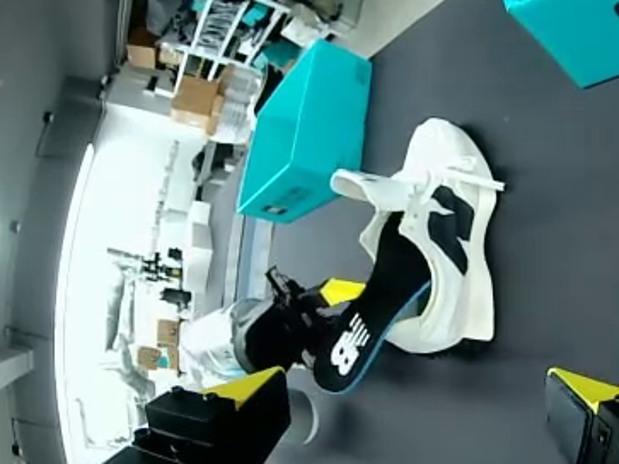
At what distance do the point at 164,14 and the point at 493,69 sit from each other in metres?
3.58

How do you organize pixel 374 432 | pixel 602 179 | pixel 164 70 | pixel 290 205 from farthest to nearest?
pixel 164 70, pixel 290 205, pixel 374 432, pixel 602 179

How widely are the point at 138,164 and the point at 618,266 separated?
489.0 centimetres

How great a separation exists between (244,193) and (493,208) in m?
0.69

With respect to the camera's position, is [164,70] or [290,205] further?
[164,70]

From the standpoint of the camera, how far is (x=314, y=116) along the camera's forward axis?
2.064 feet

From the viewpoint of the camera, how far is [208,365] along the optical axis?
501mm

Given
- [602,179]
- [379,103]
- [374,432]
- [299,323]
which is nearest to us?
[602,179]

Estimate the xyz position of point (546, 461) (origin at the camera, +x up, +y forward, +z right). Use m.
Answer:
(-0.225, 0.234, 0.208)

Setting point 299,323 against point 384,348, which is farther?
point 384,348

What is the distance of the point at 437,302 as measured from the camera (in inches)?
12.50

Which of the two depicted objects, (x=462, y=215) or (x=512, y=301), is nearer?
(x=512, y=301)

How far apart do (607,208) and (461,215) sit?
0.509ft

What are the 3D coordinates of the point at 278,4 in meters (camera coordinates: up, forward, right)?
(2.121, 2.926, -0.445)

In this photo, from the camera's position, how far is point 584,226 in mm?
257

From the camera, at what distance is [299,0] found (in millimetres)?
2833

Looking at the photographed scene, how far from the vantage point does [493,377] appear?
1.041ft

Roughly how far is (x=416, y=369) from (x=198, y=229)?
211.0cm

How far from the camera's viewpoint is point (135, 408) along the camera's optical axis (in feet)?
5.38

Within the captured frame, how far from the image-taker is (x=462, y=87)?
44.7cm

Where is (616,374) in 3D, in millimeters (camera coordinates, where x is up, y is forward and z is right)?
(-123, 198, 245)

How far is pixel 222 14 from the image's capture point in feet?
10.24

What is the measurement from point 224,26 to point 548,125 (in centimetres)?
383.6
